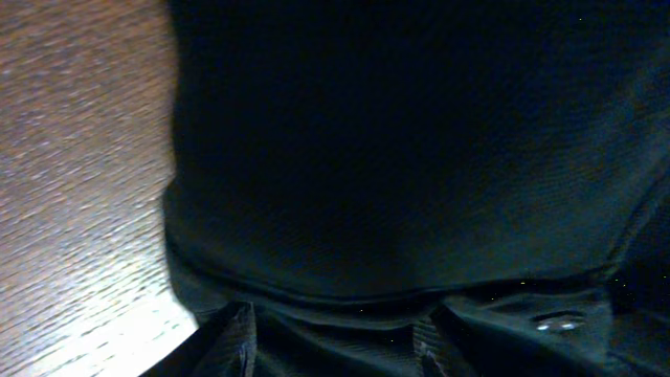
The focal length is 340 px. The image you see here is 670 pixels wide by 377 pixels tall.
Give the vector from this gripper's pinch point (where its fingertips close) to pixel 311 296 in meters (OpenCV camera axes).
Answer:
(-0.009, 0.006, 0.031)

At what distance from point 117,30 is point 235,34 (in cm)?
2.9

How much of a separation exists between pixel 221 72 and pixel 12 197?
68 millimetres

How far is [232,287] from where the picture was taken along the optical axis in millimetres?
118

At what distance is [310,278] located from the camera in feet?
0.404

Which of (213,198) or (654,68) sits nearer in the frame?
(213,198)

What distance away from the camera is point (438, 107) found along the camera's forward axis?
112 mm

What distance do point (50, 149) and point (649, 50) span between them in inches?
7.99

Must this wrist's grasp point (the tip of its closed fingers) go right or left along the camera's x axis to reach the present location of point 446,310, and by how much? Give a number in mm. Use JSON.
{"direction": "right", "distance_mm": 27}

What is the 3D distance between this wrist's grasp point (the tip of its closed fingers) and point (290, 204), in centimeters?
3.6

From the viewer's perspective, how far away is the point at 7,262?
10.0 cm

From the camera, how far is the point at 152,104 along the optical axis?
9.3 centimetres

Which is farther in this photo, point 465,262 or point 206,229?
point 465,262

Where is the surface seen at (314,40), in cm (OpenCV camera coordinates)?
(-0.6, -4.2, 9.6)

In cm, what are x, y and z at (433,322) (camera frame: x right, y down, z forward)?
(2.1, 2.9, 7.4)

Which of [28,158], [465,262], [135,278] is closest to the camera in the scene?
[28,158]

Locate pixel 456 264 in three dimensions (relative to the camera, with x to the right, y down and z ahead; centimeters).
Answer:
(5.0, 3.2, 14.2)

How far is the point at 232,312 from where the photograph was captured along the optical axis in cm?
7.9

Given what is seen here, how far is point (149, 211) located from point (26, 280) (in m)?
0.043

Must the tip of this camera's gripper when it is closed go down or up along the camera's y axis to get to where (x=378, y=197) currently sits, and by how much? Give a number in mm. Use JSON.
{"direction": "up", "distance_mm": 31}

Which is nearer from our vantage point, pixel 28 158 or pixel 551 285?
pixel 28 158

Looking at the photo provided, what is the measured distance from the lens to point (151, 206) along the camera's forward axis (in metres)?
0.105

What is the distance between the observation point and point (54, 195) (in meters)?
0.096

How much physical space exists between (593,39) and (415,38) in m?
0.070

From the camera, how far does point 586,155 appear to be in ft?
0.451

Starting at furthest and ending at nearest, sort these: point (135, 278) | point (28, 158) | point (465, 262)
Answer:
point (465, 262) > point (135, 278) > point (28, 158)

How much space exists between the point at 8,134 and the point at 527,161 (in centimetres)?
16.4
